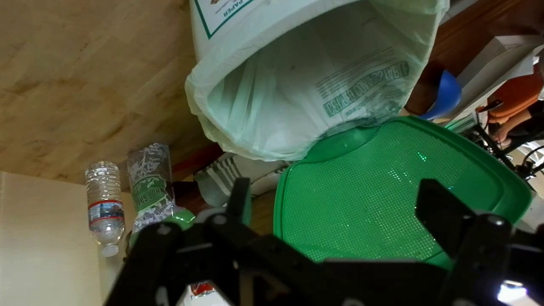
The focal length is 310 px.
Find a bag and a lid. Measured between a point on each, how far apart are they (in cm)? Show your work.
Bag: pixel (307, 71), depth: about 40.8 cm
Lid: pixel (346, 194), depth: about 40.4 cm
Gap across the image: about 16.8 cm
Depth gap = 40.8 - 40.4 = 0.4 cm
Straight-line distance = sqrt(gap across the image^2 + depth gap^2) = sqrt(16.8^2 + 0.4^2) = 16.8 cm
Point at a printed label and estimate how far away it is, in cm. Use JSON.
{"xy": [104, 209], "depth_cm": 60.3}
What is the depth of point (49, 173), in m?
0.643
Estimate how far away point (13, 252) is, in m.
0.564
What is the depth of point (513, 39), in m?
0.510
